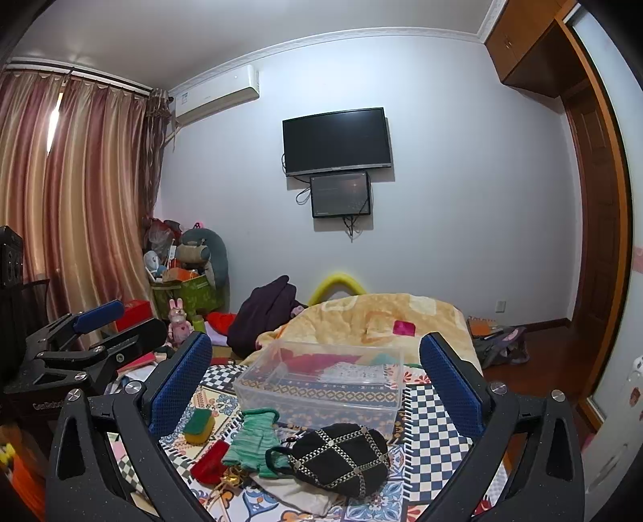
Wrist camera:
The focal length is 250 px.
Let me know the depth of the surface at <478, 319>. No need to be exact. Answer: Approx. 1508 mm
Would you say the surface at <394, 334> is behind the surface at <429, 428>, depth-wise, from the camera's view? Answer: Yes
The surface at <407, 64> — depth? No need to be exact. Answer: Approx. 1320 mm
